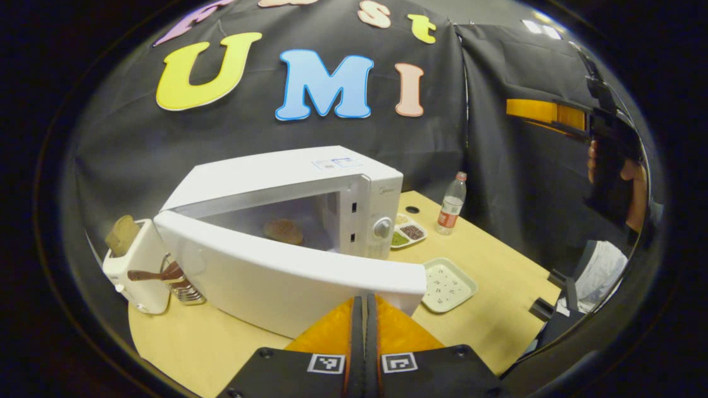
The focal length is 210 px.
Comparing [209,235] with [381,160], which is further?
[381,160]

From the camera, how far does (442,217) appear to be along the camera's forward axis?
61.9 centimetres

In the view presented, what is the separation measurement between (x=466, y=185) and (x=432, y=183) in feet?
0.74

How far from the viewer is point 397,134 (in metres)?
0.84

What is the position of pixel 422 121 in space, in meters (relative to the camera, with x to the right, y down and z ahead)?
(0.329, -0.432, 0.880)

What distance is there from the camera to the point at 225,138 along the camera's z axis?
0.50 m

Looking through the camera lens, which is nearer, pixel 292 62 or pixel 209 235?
pixel 209 235

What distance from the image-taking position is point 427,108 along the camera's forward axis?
2.807 ft

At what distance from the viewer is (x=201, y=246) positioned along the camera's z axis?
0.15 metres

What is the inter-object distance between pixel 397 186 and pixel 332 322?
32.6 centimetres

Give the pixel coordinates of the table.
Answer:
[212, 338]

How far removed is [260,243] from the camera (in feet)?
0.51

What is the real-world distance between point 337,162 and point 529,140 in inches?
34.90

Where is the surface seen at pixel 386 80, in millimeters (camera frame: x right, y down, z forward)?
(128, -560, 698)

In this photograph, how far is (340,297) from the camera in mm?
139

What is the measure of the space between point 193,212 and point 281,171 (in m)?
0.18

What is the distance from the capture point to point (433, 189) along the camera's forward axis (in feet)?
3.39

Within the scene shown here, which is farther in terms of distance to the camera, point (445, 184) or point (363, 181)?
point (445, 184)
